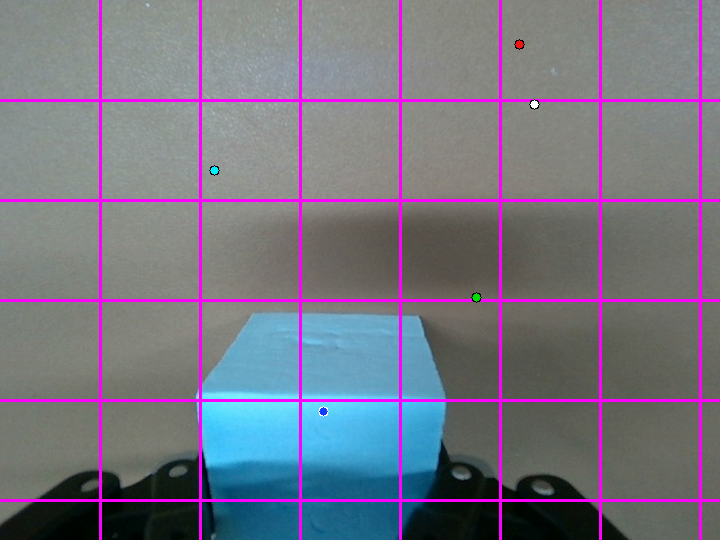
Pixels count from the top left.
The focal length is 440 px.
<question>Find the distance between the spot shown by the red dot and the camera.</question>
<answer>14.0 centimeters.</answer>
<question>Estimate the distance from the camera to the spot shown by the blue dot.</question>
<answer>10.3 centimeters.</answer>
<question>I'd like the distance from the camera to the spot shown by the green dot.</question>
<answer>16.0 centimeters.</answer>
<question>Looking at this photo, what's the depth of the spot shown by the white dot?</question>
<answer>14.4 centimeters.</answer>
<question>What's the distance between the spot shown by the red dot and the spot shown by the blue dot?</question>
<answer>12.8 centimeters.</answer>
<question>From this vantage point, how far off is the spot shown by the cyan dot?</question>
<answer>14.9 centimeters.</answer>
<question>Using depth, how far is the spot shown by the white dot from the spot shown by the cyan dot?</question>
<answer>11.1 centimeters.</answer>
